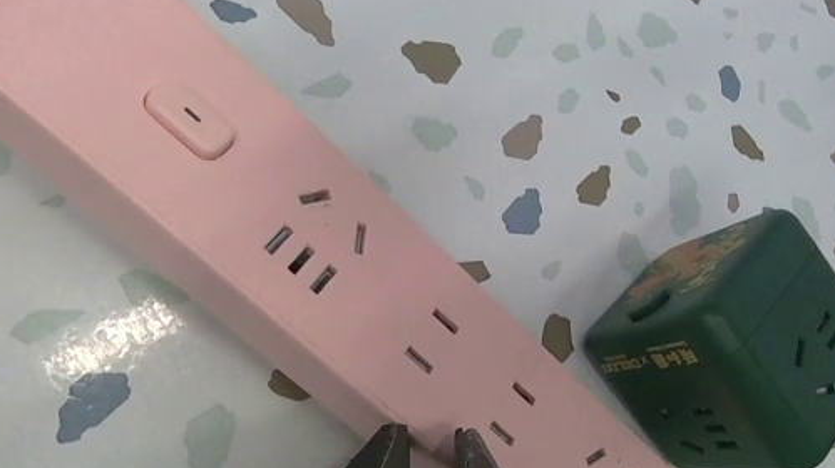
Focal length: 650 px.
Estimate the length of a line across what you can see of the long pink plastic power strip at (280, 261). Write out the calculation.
Actual size ≈ 4.6 cm
Edge pixels: (226, 325), (357, 171)
Size in the image = √((357 − 226)² + (325 − 171)²) = 202 px
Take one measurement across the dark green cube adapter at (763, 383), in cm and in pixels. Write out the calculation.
Actual size ≈ 7.9 cm
Edge pixels: (666, 253), (821, 459)
Size in the image = √((821 − 666)² + (459 − 253)²) = 258 px
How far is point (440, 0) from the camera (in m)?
0.21
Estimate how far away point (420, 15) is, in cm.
20.8
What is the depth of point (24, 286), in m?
0.15
